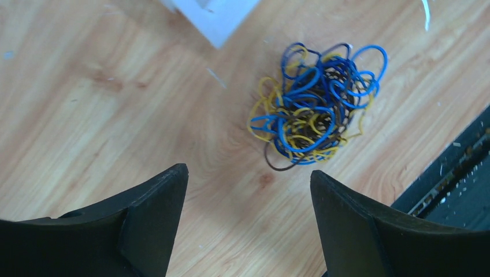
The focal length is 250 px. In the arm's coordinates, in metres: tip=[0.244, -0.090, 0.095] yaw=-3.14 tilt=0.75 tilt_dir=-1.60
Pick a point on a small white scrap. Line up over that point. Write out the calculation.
Small white scrap: at (427, 19)
Where the gripper would land: (246, 149)
Gap right in the image ≈ 0.160 m
Gap up in the image ≈ 0.122 m
Image right, in the arm's axes = (cos(yaw), sin(yaw)) = (cos(-3.14), sin(-3.14)) = (-1.000, -0.002)
Image up, in the arm's axes = (-sin(yaw), cos(yaw)) = (0.002, -1.000)
Move = gap right · image right + gap up · image up = 0.160 · (-1.000, -0.002) + 0.122 · (0.002, -1.000) = (-0.160, -0.122) m
Target = tip + move = (0.244, -0.090) + (-0.160, -0.122) = (0.084, -0.212) m
Distance to move = √((-0.160)² + (-0.122)²) = 0.201 m
Lined up before the move (within 0.02 m)? 0.201 ≥ 0.02, so no
